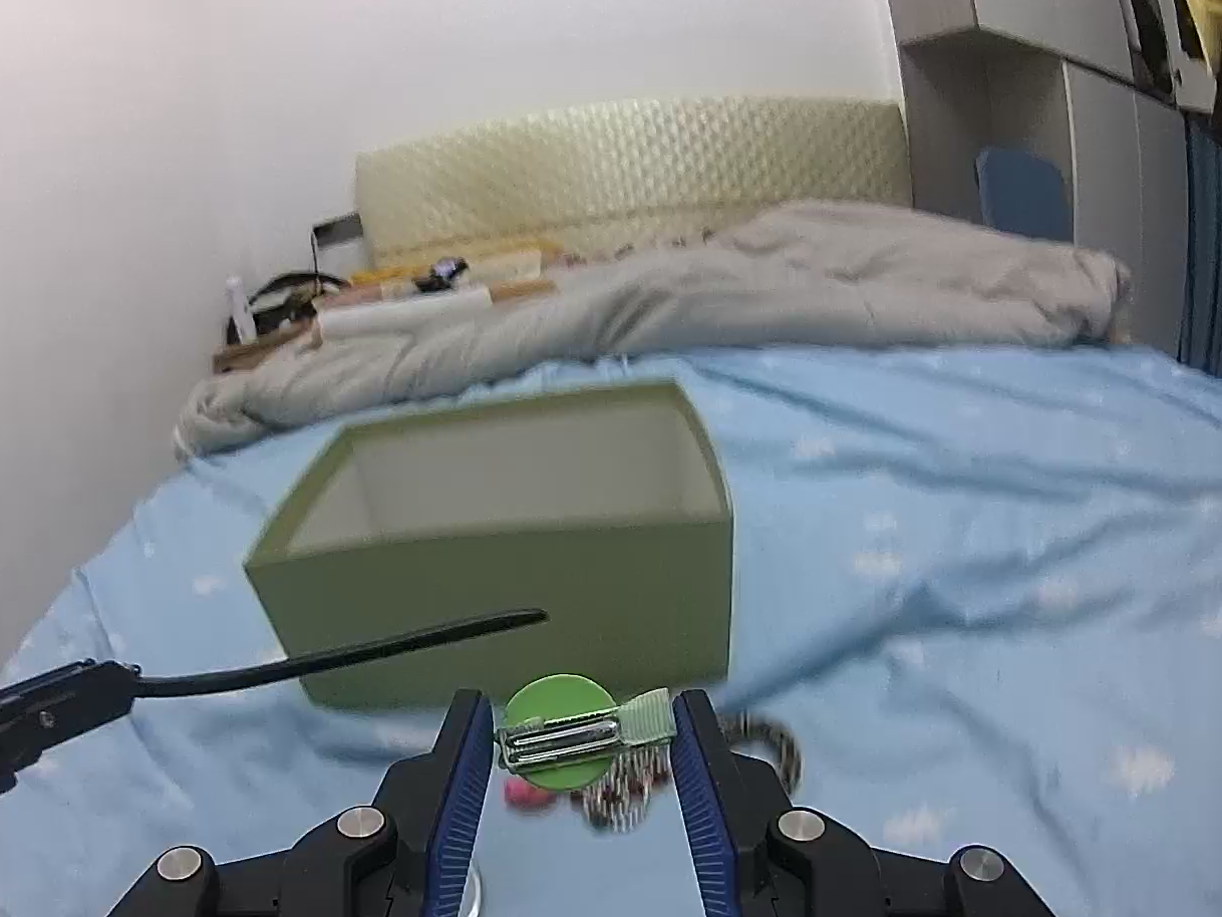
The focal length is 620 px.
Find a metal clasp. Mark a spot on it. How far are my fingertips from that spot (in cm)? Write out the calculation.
Where the fingertips would meet: at (580, 719), depth ≈ 12.9 cm
Metal clasp: at (564, 732), depth ≈ 11.9 cm
Forward = object depth − fingertip depth = 11.9 − 12.9 = -1.0 cm
Right of the fingertips ≈ -0.3 cm
Down from the fingertips ≈ 0.0 cm
Total distance = √(forward² + right² + down²) = √((-1.0)² + (-0.3)² + 0.0²) = 1.0 cm
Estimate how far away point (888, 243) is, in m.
0.98
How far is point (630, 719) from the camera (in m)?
0.12
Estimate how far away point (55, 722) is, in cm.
12.8
